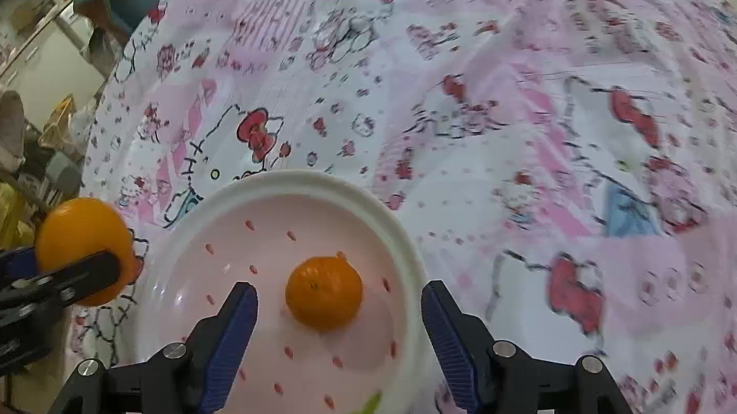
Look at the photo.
**Question:** How wide must the gripper open to fit around the orange @ (324, 290)? (in centimetres) A rough figure will do.
**Answer:** 4 centimeters

**Question:** Say which is more distant from the camera: the Hello Kitty cloth or the orange @ (324, 290).
**Answer:** The Hello Kitty cloth

